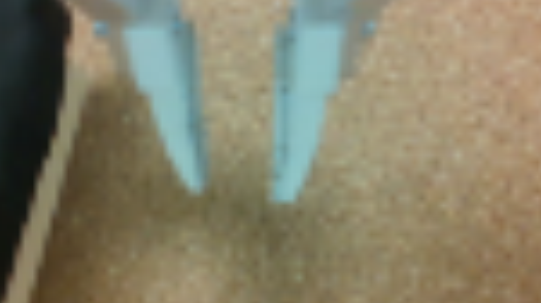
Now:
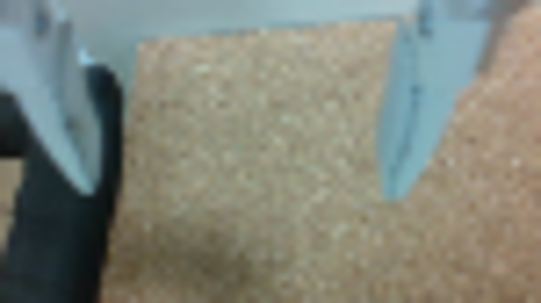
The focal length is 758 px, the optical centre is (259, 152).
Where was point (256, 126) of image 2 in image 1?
out of view
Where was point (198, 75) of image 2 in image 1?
out of view
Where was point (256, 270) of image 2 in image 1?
out of view
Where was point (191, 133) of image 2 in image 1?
out of view
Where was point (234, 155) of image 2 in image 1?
out of view
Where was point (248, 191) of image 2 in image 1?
out of view
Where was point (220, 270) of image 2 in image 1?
out of view
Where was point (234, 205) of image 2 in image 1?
out of view
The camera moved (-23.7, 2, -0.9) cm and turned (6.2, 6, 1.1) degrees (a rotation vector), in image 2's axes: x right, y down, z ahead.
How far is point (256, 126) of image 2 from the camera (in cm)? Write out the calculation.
In image 1: out of view, so can't triangulate
Depth by eye ≈ 42.5 cm
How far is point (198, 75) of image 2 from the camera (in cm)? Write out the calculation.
In image 1: out of view, so can't triangulate
Depth by eye ≈ 45.3 cm
